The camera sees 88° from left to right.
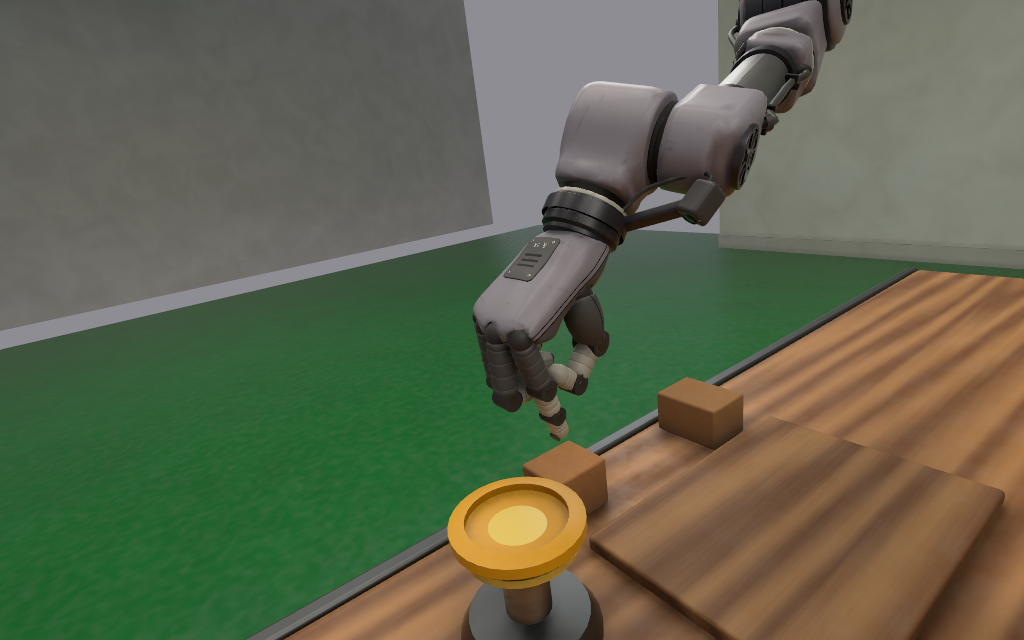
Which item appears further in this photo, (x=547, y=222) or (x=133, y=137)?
(x=133, y=137)

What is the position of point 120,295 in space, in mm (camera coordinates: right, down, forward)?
(-4531, -284, 6204)

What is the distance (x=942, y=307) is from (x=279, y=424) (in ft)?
8.53

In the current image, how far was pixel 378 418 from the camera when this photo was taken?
256.2 centimetres

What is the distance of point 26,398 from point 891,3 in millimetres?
6323

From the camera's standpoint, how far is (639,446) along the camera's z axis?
63.8cm

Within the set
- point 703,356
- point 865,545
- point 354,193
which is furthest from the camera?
point 354,193

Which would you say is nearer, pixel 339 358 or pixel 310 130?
pixel 339 358

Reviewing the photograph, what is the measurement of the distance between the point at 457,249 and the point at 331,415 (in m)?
4.57

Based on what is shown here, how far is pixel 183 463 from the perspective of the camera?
2.38 m

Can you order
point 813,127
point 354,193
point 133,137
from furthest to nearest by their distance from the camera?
1. point 354,193
2. point 133,137
3. point 813,127

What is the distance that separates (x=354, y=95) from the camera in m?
7.38

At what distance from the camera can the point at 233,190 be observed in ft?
22.00

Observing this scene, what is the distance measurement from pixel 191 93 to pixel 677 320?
20.362 ft

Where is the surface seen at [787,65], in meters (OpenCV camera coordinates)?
(0.237, -0.219, 0.461)

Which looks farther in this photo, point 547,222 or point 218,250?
point 218,250

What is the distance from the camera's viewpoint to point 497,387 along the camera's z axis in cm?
37.4

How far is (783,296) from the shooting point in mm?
3547

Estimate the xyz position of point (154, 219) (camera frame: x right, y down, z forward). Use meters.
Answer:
(-4.183, -1.176, 6.273)

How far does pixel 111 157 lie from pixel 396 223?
3453 mm

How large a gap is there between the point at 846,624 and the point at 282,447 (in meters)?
2.42

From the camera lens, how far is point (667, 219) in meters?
0.37

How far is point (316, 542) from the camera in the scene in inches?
68.92
